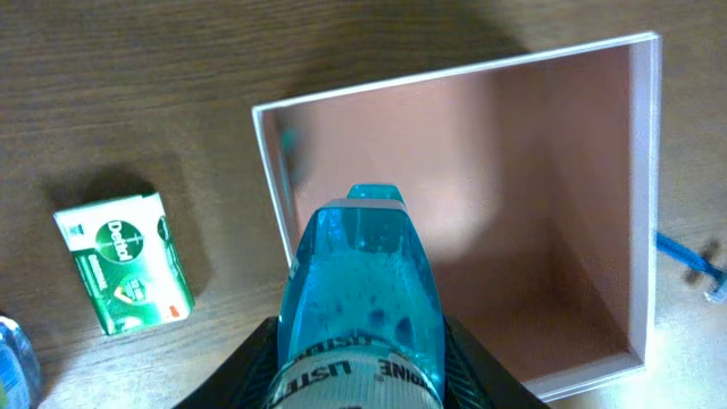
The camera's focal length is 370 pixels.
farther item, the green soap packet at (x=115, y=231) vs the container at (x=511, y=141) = the container
